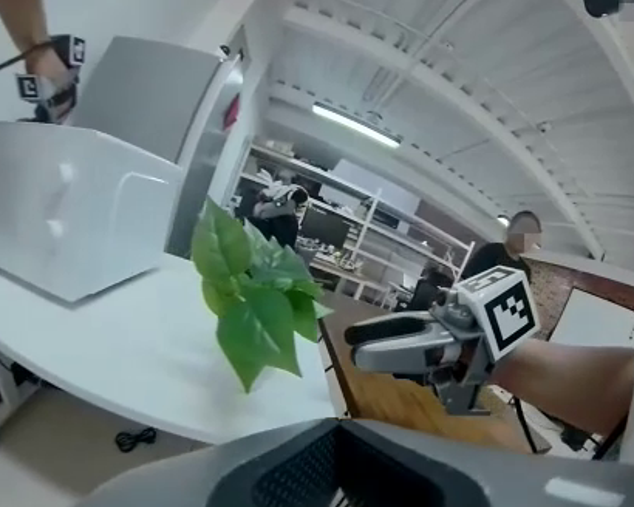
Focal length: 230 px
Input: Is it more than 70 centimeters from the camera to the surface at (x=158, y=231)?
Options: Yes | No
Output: No
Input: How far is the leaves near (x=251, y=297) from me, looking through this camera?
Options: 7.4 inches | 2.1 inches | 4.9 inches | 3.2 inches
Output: 7.4 inches
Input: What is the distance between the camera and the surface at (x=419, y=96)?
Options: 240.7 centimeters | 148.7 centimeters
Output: 240.7 centimeters
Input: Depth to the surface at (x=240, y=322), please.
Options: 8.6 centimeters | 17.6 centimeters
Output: 17.6 centimeters
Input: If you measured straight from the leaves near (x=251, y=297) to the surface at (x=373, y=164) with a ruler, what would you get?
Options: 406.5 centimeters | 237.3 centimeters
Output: 406.5 centimeters
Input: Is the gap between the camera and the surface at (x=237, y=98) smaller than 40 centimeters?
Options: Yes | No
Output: No
